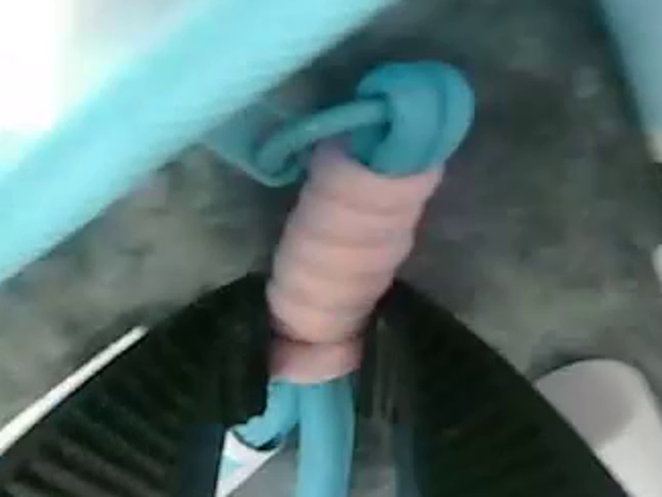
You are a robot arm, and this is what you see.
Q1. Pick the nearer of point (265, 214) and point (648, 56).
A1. Point (648, 56).

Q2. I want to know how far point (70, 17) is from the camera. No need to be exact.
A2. Roughly 12 cm.

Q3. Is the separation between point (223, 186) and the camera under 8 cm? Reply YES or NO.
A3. NO.

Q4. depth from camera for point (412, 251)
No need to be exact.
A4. Roughly 13 cm.

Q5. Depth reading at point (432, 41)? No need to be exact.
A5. Roughly 11 cm.

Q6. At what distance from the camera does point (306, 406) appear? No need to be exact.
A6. Roughly 13 cm.

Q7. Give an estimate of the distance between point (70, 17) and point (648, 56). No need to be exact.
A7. Roughly 7 cm.

